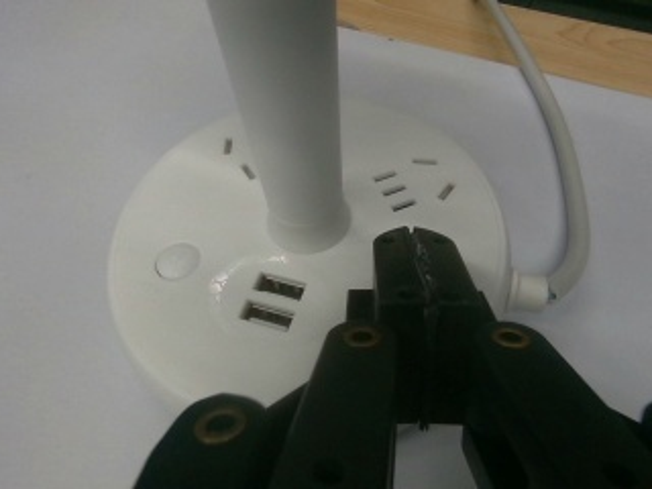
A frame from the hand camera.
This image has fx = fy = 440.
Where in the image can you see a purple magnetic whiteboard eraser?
I don't see any purple magnetic whiteboard eraser in this image.
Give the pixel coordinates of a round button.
x=178, y=261
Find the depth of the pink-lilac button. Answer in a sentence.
I can't find the pink-lilac button in this picture.
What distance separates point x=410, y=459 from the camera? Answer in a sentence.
The depth is 112 mm.
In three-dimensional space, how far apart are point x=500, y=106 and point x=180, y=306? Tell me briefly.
Just about 163 mm.
